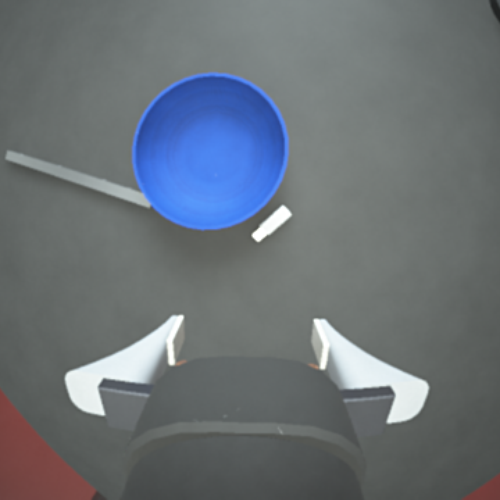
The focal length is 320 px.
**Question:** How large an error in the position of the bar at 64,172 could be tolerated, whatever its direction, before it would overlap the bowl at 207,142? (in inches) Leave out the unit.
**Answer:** 0.6

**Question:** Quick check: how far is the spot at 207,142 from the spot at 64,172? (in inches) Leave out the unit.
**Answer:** 6.9

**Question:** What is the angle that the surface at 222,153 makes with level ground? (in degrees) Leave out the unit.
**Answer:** 0

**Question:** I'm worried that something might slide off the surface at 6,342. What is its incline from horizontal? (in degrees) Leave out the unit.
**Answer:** 0

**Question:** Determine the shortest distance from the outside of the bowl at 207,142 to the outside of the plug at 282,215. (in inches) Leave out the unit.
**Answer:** 0.9

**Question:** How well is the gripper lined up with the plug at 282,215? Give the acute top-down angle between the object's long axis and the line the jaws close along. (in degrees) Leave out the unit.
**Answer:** 43

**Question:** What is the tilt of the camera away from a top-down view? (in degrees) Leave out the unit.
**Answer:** 11

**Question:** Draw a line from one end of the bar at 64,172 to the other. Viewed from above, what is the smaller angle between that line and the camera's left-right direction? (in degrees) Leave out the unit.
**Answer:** 19

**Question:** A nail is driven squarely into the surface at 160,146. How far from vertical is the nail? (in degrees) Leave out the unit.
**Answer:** 40

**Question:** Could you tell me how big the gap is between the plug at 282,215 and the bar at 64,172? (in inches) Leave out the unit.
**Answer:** 4.3

